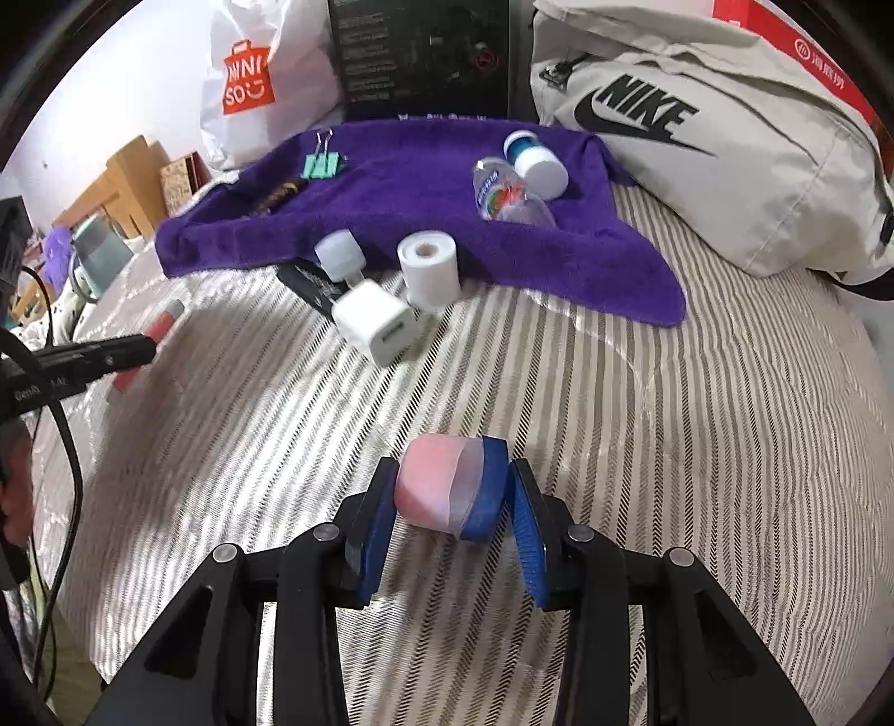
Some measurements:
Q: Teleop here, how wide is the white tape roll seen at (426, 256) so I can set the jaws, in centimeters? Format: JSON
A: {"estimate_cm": 2.6}
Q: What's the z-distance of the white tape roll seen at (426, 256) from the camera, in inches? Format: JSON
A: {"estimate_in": 6.6}
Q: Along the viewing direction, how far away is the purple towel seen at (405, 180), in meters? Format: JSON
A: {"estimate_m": 0.254}
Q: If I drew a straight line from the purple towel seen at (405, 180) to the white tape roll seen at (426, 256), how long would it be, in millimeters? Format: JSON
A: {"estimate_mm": 141}
